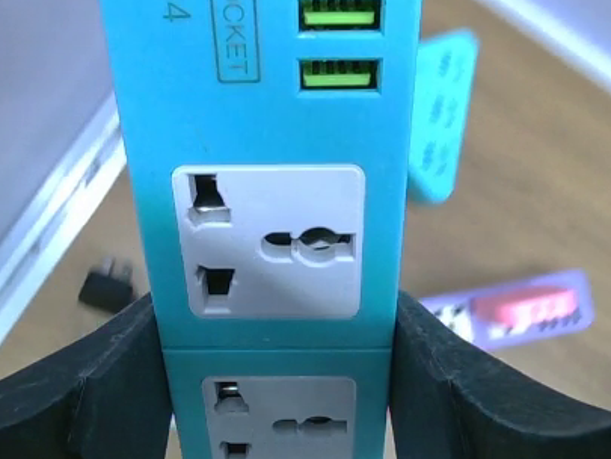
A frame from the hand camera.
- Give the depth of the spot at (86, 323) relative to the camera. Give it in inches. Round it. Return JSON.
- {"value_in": 18}
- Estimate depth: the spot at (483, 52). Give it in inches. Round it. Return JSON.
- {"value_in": 22}
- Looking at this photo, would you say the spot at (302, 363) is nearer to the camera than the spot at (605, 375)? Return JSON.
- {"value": true}
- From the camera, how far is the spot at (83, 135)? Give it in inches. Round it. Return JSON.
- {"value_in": 19}
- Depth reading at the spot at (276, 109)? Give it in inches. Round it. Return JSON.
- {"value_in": 4}
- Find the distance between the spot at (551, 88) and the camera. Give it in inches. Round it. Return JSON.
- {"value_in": 22}
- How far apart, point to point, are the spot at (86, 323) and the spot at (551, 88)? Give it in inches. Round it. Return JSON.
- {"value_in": 19}
